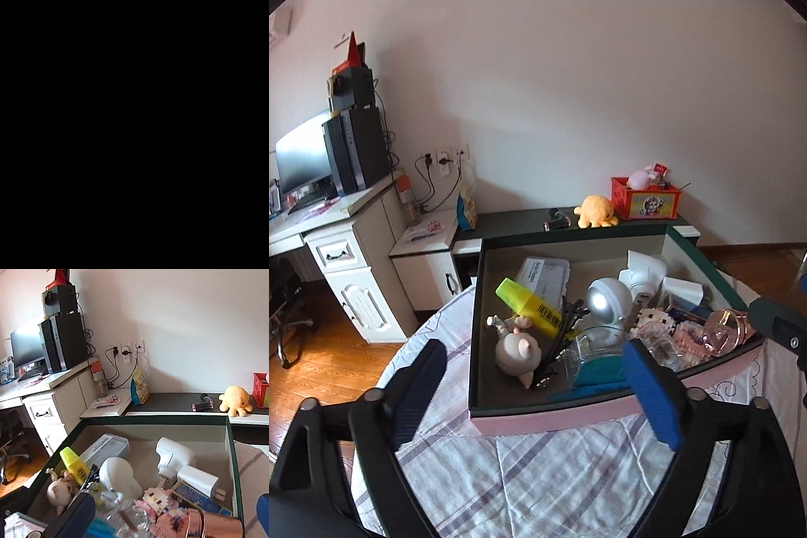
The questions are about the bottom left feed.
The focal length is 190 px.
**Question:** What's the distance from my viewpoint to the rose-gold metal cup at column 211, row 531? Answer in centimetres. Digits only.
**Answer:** 12.1

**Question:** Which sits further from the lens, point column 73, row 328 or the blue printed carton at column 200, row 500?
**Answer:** point column 73, row 328

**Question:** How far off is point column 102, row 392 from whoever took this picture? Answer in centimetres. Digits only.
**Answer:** 140.9

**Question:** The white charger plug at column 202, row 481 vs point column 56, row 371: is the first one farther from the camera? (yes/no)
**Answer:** No

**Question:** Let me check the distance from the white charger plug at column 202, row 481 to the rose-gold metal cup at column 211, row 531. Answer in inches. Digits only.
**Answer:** 3.3

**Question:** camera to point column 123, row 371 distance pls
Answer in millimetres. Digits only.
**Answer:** 1402

